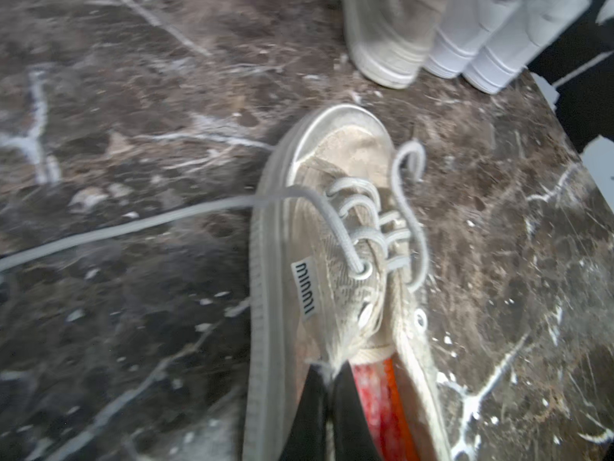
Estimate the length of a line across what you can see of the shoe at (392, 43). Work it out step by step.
Physical size ≈ 8.4 cm
Edges: (346, 43), (432, 43)
Apparent size = 432 − 346 = 86 px
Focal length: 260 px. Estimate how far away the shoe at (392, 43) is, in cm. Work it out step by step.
Distance from the camera = focal length × physical size / apparent size = 260 × 8.4 / 86 = 25.4 cm
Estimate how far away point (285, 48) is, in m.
0.240
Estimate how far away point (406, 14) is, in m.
0.227
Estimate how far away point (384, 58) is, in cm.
24.9
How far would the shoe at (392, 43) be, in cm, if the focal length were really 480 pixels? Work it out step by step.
Distance from the camera = focal length × physical size / apparent size = 480 × 8.4 / 86 = 46.9 cm
